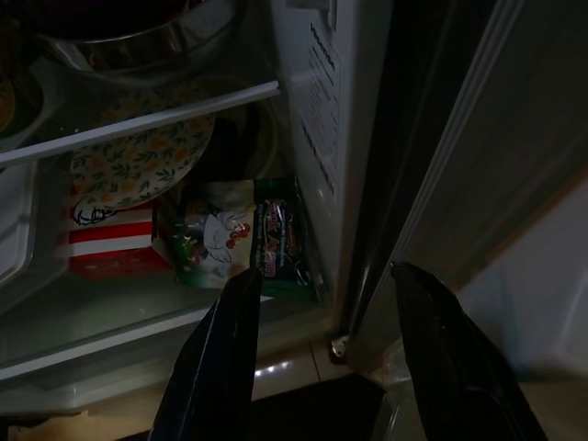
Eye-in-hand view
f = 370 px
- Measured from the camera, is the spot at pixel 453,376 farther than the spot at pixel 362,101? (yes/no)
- No.
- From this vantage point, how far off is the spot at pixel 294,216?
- Approx. 45.2 cm.
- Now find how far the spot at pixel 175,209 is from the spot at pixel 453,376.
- Approx. 43.1 cm.
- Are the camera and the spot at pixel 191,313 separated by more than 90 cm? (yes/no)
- No.
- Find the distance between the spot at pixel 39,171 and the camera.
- Approx. 40.6 cm.
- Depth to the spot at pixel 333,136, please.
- Approx. 19.8 cm.
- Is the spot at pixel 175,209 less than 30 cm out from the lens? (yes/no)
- No.
